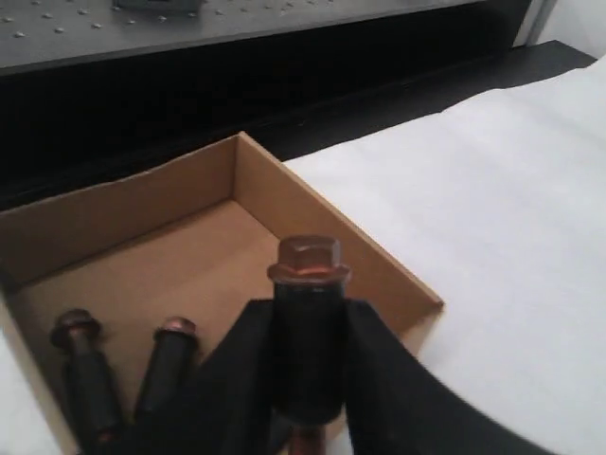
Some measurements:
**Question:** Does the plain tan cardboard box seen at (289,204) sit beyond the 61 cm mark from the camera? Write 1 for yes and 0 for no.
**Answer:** 0

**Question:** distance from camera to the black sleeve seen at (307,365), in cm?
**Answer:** 10.5 cm

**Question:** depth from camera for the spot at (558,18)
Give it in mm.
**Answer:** 656 mm

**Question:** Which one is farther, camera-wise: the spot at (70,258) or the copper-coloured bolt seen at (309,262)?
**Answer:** the spot at (70,258)

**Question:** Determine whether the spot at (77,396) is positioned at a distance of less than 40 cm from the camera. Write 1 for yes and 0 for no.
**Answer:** 1

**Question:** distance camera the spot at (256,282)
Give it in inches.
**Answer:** 10.0 in

